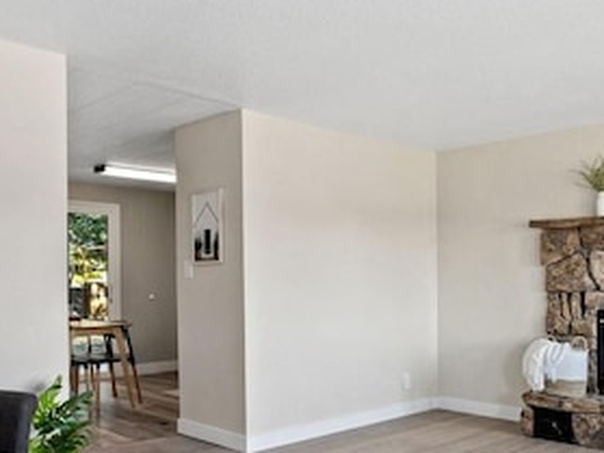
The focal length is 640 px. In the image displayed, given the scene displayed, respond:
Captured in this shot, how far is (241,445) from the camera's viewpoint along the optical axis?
4373 millimetres

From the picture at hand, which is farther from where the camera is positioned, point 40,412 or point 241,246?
point 241,246

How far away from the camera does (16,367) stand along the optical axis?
9.86 ft

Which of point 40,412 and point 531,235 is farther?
point 531,235

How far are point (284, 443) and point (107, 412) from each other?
199cm

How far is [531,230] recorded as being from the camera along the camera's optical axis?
5.76 m

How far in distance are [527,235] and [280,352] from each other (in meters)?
2.44

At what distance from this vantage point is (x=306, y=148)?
512cm

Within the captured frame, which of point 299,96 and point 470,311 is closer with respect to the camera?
point 299,96

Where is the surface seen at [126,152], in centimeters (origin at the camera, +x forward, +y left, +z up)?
(589, 164, 67)

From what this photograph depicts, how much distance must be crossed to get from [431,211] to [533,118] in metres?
1.36

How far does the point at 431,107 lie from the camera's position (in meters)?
4.83

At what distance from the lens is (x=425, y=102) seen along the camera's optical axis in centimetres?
471

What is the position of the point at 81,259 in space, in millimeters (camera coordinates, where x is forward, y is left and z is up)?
(7708, 2783, -403)

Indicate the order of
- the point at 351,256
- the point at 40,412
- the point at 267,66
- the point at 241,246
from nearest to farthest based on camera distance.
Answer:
the point at 40,412
the point at 267,66
the point at 241,246
the point at 351,256

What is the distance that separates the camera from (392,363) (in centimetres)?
572

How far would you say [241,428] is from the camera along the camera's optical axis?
14.4 ft

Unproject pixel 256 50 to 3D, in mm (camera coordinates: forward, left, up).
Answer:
(3525, 263, 906)

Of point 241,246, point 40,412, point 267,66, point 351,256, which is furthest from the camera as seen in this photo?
point 351,256

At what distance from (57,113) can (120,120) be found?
146 centimetres

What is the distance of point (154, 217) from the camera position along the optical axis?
8.48 meters

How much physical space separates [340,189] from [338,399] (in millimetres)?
1711

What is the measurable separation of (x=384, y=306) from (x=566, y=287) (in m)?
1.40
